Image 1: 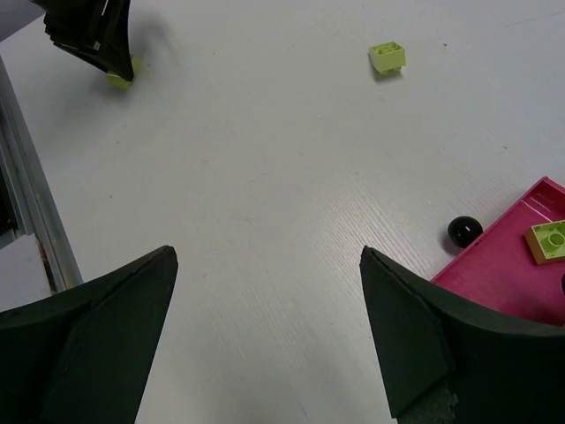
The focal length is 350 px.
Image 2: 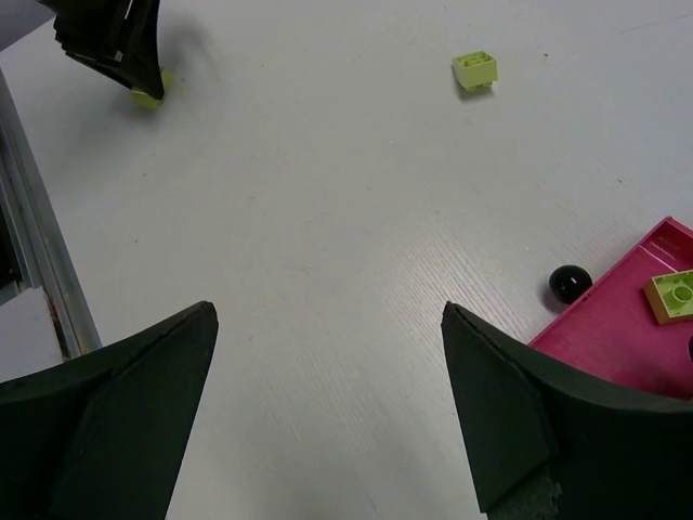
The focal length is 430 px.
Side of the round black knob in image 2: right.
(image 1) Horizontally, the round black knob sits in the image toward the right.
